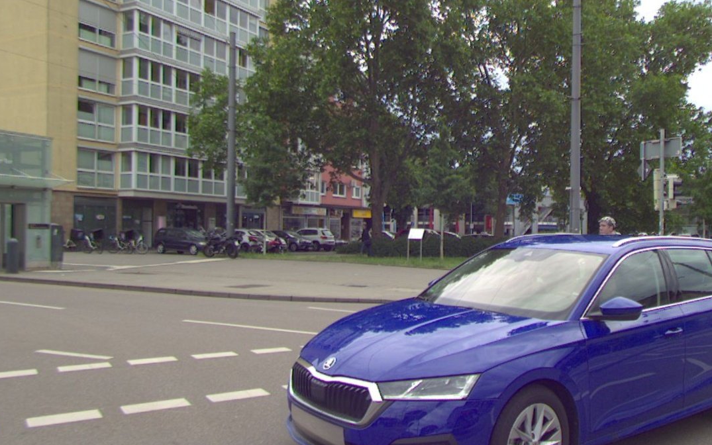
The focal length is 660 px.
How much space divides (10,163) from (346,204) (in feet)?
136

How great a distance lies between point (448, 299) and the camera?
4.73 m

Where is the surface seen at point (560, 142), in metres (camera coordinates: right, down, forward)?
(13.14, -4.89, 41.18)

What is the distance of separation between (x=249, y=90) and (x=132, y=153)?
7765 mm

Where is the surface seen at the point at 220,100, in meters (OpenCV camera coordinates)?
(-7.51, -6.58, 37.84)

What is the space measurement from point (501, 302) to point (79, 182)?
3841 centimetres

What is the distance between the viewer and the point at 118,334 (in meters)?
9.09

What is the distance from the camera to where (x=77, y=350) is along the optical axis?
7.83m

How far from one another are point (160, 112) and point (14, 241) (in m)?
21.0

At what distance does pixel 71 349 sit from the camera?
7.91 metres

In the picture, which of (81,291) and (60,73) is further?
(60,73)

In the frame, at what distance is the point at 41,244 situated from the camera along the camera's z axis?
2264 centimetres

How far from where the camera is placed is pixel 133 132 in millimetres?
40181

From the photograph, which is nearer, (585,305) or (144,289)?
(585,305)

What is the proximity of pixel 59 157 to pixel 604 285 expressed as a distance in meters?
38.1

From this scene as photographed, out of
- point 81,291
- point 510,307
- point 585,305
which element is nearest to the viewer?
point 585,305

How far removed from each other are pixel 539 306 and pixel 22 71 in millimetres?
39864

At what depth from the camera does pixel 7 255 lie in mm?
19991

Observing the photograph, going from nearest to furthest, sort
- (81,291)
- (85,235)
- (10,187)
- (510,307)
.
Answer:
(510,307) < (81,291) < (10,187) < (85,235)

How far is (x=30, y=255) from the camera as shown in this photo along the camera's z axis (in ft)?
73.5

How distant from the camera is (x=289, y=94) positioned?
120 feet

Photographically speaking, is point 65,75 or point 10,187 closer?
point 10,187

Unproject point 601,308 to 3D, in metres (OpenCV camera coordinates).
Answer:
(1.59, 0.54, 4.13)
